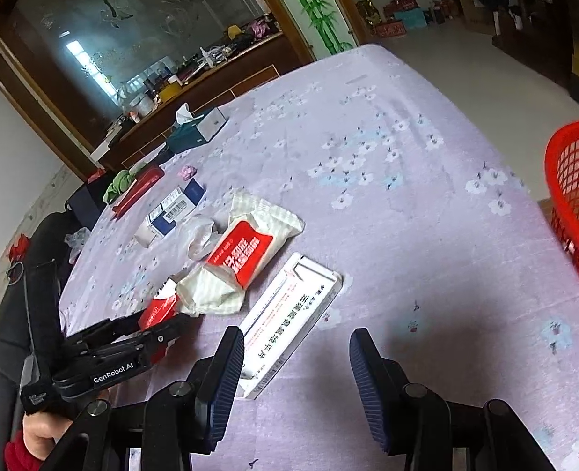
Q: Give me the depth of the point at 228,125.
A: The point at 228,125 sits about 24.4 in away.
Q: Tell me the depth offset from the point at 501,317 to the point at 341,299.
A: My estimate is 2.8 in.
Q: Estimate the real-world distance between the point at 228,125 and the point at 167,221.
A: Around 12.3 in.
